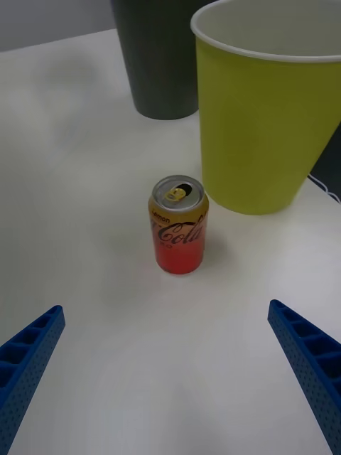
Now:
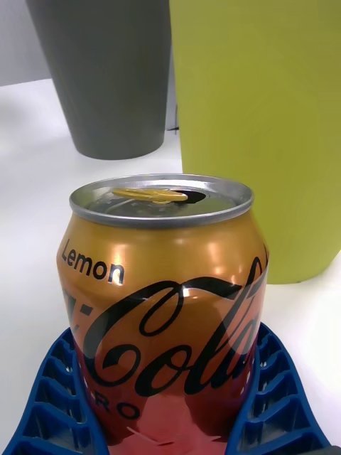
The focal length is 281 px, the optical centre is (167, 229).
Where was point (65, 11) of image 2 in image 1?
[139, 18]
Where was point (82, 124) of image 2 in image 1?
[141, 91]
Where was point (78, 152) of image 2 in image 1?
[137, 112]
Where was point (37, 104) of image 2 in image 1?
[105, 60]
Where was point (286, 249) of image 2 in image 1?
[249, 193]
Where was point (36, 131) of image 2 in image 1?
[106, 88]
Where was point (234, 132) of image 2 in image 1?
[220, 128]
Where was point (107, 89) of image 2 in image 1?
[162, 70]
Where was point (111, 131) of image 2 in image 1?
[162, 98]
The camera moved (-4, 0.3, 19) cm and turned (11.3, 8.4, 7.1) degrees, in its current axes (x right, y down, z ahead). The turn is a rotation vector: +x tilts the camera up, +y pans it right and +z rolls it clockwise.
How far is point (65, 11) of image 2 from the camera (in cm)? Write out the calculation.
Same point in image 1: (139, 18)
Lens distortion: too large to triangulate
Estimated depth ≈ 31.0 cm
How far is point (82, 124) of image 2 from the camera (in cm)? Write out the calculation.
Same point in image 1: (141, 91)
Lens distortion: small
With the camera's turn undone = (141, 91) rotated by (-11.3, -8.4, -7.1) degrees = (89, 158)
Disparity in y = 158 - 124 = 34 px
Pixels from centre = 158 - 229 = -71 px
Depth = (focal length · move down - pixels from centre · move ahead) / disparity = (281 · 0.3 - (-71) · 19) / 34 = (84.3 - (-1349)) / 34 = 1433.3 / 34 = 42.2 cm
